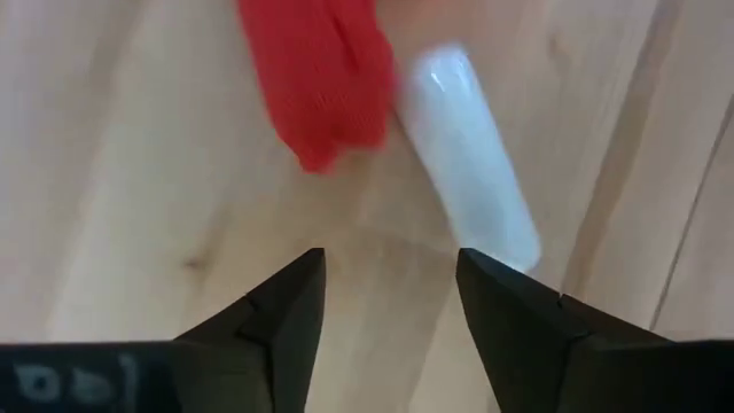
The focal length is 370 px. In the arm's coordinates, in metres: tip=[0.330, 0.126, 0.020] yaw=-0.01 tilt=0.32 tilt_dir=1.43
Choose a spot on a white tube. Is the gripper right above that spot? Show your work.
White tube: pixel (476, 155)
Spot straight below the gripper: (392, 256)
Error right in the image ≈ 0.029 m
Error up in the image ≈ 0.036 m
Image right, in the arm's axes = (cos(yaw), sin(yaw)) = (cos(-0.01), sin(-0.01)) = (1.000, -0.010)
Image up, in the arm's axes = (-sin(yaw), cos(yaw)) = (0.010, 1.000)
Move = error right × image right + error up × image up = 0.029 × (1.000, -0.010) + 0.036 × (0.010, 1.000) = (0.029, 0.036) m
New position = tip + move = (0.330, 0.126) + (0.029, 0.036) = (0.359, 0.162) m
Distance to move = √(0.029² + 0.036²) = 0.046 m
Lined up (within 0.02 m)? 0.046 ≥ 0.02, so no
